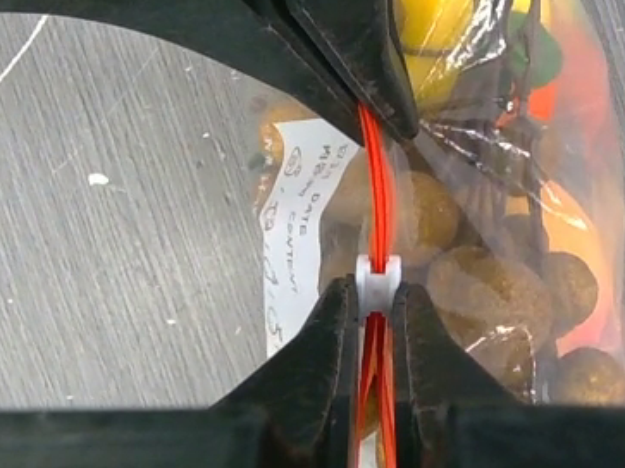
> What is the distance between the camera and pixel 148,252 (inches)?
13.7 inches
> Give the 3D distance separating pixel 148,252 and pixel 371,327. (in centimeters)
23.6 centimeters
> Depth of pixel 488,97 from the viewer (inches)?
6.5 inches
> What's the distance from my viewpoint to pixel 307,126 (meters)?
0.203 meters
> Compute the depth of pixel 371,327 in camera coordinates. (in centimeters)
13.2 centimeters
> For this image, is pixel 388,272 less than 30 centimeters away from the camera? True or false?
true
